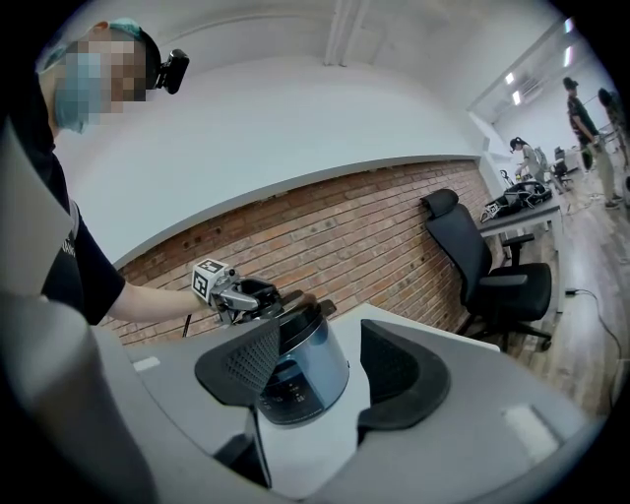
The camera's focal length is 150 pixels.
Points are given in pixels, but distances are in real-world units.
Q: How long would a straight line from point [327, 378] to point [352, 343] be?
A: My estimate is 25.2 centimetres.
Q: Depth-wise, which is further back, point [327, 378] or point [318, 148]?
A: Point [318, 148], by depth.
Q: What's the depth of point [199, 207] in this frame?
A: I'd estimate 53.0 centimetres.
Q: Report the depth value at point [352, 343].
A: About 43.6 centimetres from the camera.
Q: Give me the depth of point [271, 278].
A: It's roughly 66.7 centimetres from the lens.
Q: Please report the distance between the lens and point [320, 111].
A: 73.0 centimetres, roughly.
